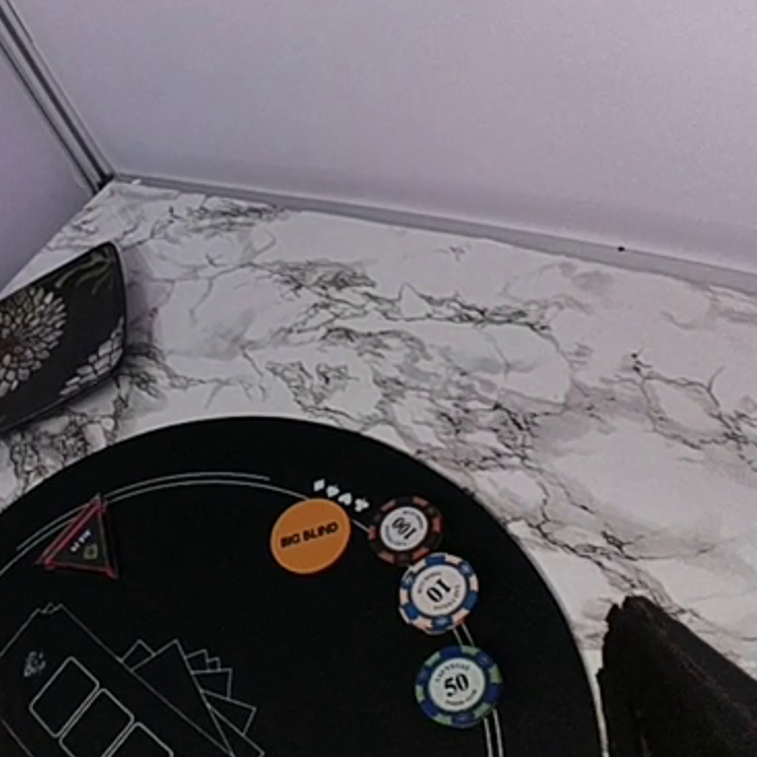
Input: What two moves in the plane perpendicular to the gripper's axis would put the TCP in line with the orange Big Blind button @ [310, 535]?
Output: right: 0.8 centimeters and down: 21.2 centimeters
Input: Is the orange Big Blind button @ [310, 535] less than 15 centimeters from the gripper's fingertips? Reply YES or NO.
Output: NO
